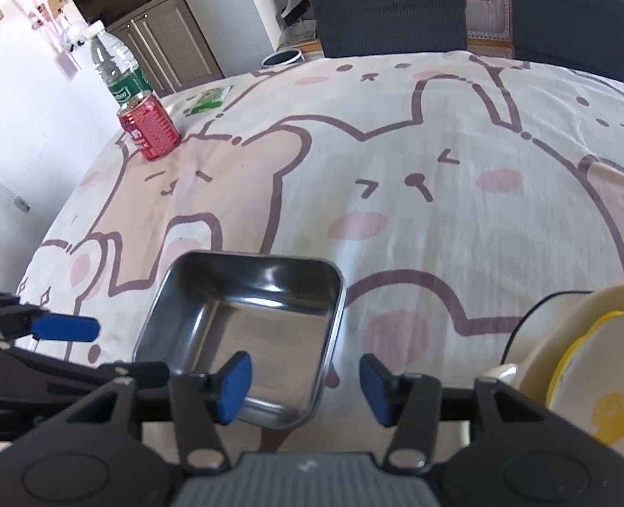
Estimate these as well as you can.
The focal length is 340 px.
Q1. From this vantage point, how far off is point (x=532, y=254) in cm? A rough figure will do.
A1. roughly 23 cm

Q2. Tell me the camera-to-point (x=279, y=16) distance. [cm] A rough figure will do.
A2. roughly 187 cm

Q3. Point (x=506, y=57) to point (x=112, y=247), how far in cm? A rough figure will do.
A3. roughly 211 cm

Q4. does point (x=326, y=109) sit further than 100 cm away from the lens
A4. nope

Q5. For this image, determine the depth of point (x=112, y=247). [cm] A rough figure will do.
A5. roughly 37 cm

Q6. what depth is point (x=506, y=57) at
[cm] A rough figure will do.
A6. roughly 148 cm

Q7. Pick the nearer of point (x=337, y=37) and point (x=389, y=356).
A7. point (x=389, y=356)

